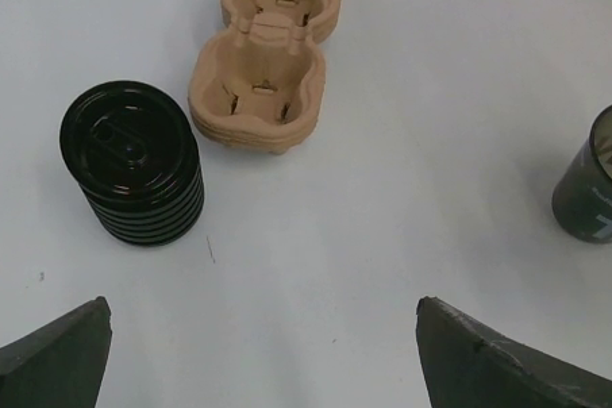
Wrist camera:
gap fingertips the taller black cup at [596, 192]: 31.8 cm
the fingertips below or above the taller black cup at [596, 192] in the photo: below
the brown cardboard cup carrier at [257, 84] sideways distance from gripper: 0.5 cm left
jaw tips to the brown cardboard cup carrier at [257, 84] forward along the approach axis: 33.0 cm
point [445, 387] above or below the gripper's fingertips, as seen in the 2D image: below
